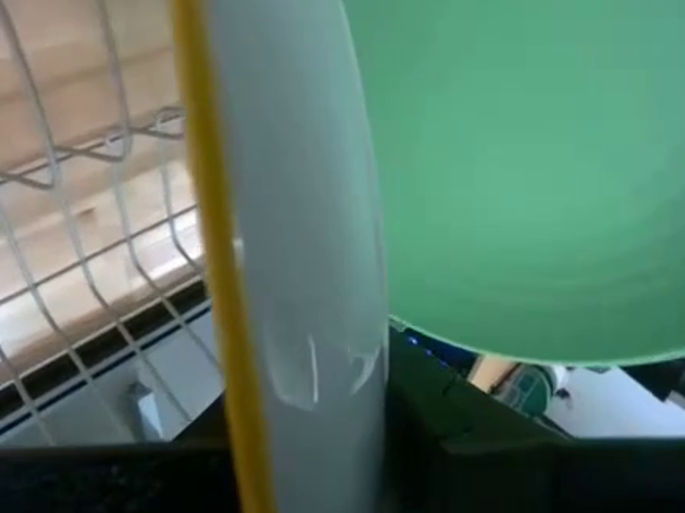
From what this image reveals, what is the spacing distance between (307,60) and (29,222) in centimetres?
23.0

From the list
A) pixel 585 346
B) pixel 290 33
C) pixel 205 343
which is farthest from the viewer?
pixel 205 343

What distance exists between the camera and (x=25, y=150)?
0.220m

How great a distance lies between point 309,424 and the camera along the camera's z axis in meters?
0.061

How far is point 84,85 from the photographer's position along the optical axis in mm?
225

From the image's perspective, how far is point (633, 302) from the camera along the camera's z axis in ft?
0.641

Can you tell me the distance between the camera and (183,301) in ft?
1.105

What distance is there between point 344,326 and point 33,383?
28.5cm

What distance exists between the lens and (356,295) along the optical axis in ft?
0.228

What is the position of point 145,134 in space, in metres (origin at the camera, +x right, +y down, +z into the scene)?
(-0.102, -0.063, 0.257)

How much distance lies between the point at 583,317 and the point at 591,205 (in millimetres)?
43

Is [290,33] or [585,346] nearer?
[290,33]

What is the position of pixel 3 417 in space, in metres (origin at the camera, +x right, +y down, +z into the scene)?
(-0.190, 0.091, 0.273)

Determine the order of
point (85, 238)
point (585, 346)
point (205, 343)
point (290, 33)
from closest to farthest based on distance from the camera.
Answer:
point (290, 33)
point (585, 346)
point (85, 238)
point (205, 343)

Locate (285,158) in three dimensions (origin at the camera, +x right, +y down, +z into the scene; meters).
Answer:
(-0.007, -0.012, 0.061)

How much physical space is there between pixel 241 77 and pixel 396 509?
6.0 centimetres

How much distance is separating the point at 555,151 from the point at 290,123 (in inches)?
6.72

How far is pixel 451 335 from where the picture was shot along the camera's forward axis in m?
0.229

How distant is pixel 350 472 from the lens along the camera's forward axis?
67mm

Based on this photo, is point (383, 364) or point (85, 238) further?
point (85, 238)

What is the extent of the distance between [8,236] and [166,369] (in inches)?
5.63

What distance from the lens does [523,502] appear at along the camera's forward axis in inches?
1.62

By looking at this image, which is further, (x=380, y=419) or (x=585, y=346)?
(x=585, y=346)
